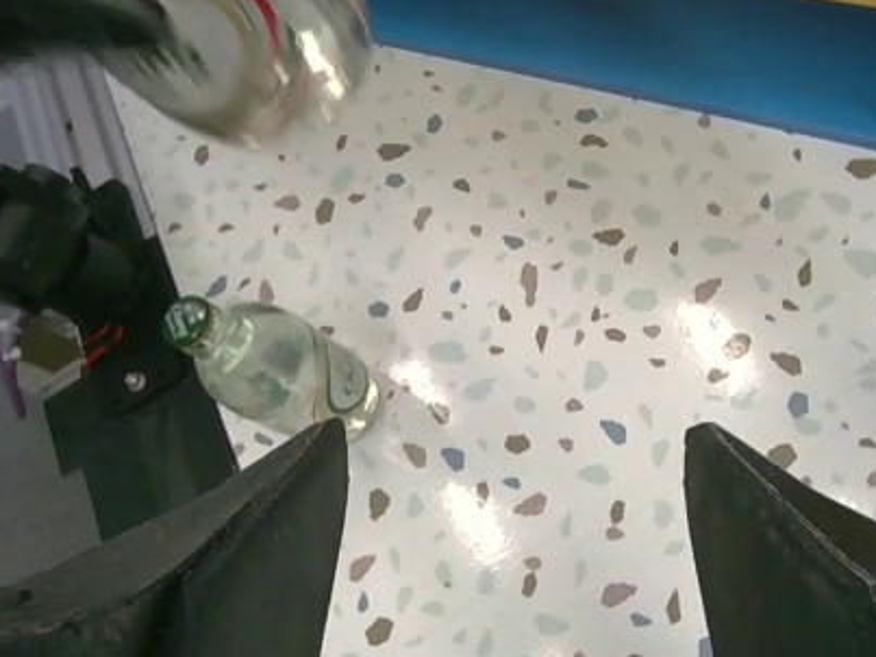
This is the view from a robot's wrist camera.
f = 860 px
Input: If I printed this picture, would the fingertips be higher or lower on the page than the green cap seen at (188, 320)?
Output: lower
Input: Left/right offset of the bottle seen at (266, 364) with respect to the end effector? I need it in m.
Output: 0.134 meters to the left
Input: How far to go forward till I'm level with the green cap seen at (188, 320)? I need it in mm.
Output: about 194 millimeters
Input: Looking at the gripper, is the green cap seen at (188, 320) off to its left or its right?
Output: left
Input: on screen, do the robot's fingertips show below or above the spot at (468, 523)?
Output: above
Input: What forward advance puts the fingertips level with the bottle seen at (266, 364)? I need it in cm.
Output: about 19.7 centimeters
